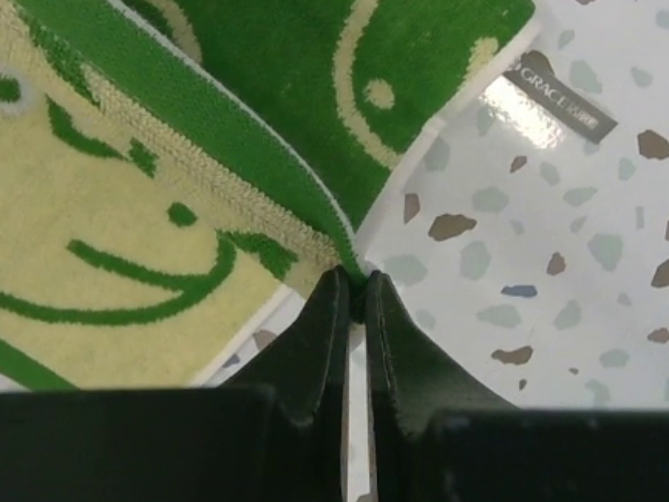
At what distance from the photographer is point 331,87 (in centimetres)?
22.7

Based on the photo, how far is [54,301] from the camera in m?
0.27

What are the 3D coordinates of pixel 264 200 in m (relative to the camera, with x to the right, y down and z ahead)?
(-0.017, -0.012, 0.147)

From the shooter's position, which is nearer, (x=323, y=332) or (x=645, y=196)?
(x=323, y=332)

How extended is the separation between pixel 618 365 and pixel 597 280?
4.9cm

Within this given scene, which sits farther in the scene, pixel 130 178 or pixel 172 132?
pixel 130 178

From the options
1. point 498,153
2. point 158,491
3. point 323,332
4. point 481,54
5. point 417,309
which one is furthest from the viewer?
point 417,309

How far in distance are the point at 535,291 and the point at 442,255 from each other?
4.7cm

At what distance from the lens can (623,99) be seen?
24.0 cm

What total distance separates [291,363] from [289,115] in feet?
0.51

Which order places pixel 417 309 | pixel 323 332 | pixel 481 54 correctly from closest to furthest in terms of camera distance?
pixel 323 332 → pixel 481 54 → pixel 417 309

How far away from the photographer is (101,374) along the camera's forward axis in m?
0.29

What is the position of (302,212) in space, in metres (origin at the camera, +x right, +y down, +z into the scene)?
(-0.008, -0.009, 0.145)

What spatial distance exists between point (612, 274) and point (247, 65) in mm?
183

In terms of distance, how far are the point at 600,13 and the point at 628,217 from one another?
0.291 feet

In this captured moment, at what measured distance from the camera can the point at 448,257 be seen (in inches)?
10.49

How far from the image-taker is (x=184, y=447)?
33 millimetres

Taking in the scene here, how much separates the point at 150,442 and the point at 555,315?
0.887 ft

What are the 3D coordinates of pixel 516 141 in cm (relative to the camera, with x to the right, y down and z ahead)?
(7.6, -4.6, 24.6)

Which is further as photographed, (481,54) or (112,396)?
(481,54)

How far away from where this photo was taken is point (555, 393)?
0.29 meters

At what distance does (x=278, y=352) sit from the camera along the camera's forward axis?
0.309 ft

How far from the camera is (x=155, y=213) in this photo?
0.26 m
